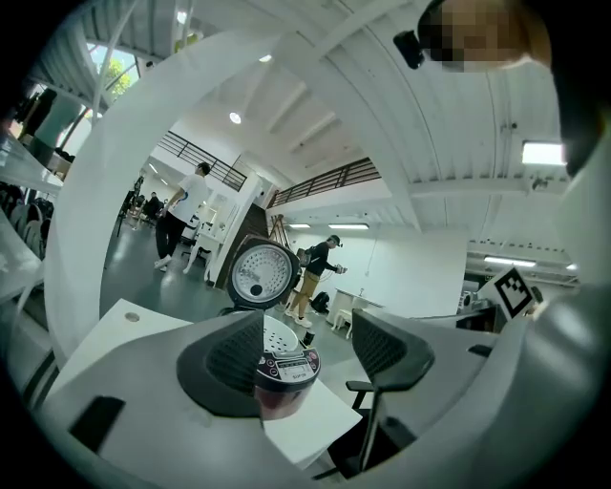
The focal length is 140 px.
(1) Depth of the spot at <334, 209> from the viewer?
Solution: 3.39 m.
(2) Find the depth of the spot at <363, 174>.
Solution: 2.86 m.
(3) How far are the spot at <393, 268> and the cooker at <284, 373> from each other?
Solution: 3.13 m.
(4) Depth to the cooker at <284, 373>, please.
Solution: 0.22 m.
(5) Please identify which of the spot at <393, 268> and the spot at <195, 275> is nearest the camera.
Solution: The spot at <195, 275>.
